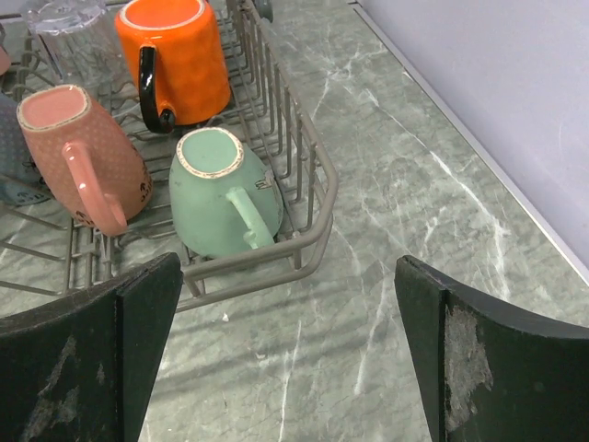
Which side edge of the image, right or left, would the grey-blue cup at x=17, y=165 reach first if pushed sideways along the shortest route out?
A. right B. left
B.
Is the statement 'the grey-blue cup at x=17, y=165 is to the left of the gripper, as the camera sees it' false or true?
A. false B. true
B.
